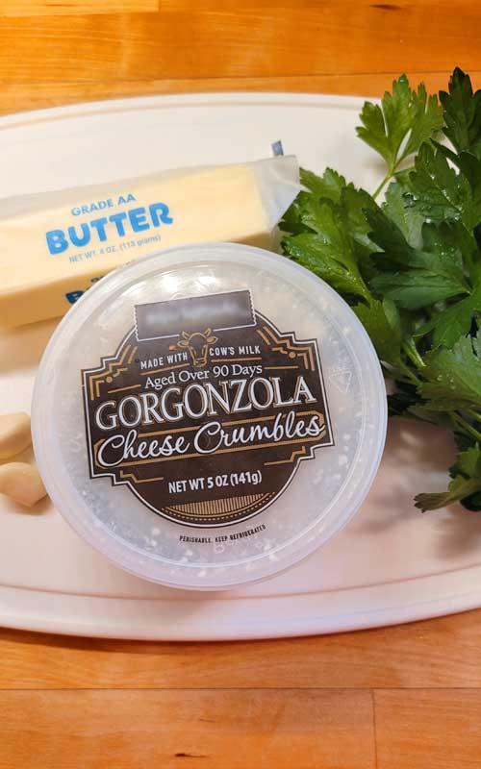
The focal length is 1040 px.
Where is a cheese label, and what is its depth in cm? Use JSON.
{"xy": [205, 409], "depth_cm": 35.6}
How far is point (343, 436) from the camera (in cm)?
36.0
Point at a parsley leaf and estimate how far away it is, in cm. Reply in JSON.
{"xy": [327, 249], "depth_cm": 37.3}
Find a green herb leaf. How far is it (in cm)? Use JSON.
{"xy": [414, 265], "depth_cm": 35.7}
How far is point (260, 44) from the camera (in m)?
0.445
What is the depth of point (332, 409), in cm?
36.1
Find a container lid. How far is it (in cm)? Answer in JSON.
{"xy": [208, 416], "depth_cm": 35.6}
